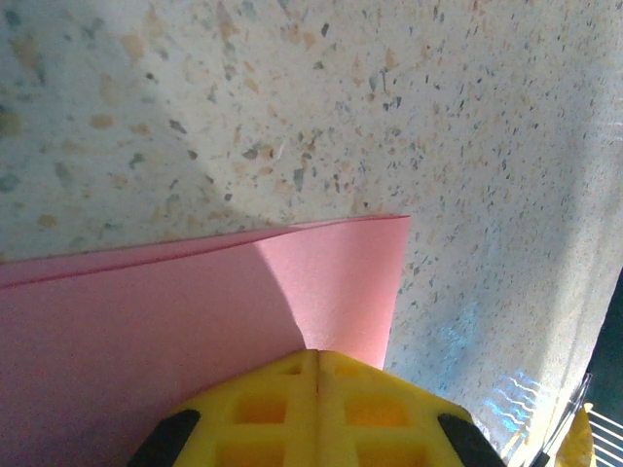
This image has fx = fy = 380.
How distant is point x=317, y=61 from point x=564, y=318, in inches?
13.5
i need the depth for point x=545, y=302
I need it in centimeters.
25.2
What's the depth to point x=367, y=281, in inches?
3.9
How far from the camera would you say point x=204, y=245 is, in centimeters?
6.4
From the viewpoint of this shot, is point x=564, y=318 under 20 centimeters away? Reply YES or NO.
NO.
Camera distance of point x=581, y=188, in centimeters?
23.3
